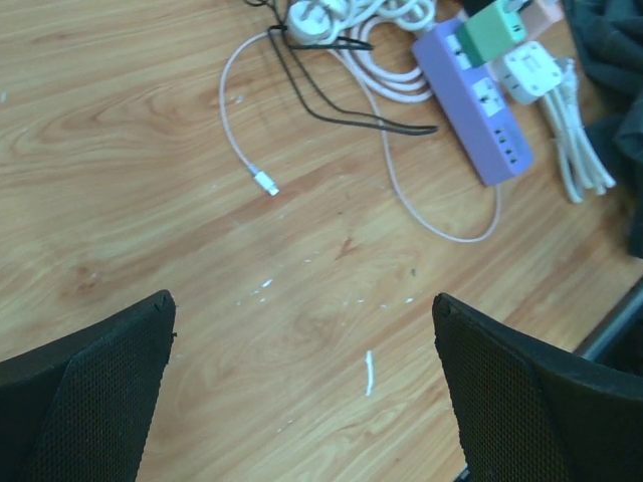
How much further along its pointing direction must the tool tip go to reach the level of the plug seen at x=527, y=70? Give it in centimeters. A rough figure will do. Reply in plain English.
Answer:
The approach depth from the fingertips to the plug seen at x=527, y=70 is about 33 cm.
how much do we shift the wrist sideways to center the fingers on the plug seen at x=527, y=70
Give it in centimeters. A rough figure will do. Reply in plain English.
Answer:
The TCP must translate sideways to align with the plug seen at x=527, y=70, by 22 cm right.
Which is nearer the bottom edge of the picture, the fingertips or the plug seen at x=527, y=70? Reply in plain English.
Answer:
The fingertips are nearer the bottom of the picture than the plug seen at x=527, y=70.
